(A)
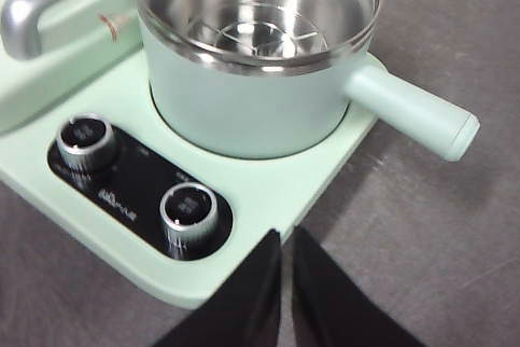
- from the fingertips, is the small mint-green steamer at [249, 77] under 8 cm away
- No
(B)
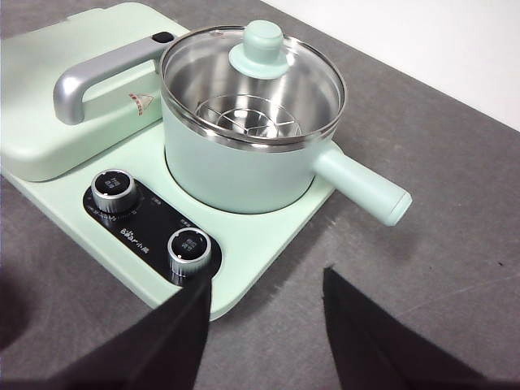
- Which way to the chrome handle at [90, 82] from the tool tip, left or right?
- Left
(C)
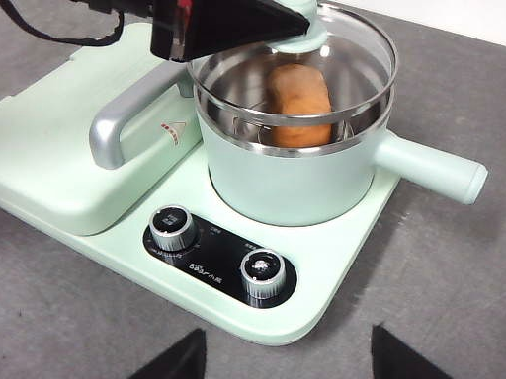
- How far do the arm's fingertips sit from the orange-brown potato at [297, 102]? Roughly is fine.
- 26 cm
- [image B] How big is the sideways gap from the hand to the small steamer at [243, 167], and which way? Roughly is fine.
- Left 2 cm
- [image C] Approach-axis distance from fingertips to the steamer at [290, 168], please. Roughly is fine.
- 21 cm
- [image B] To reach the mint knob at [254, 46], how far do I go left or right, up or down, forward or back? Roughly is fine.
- Left 1 cm; up 8 cm; forward 20 cm
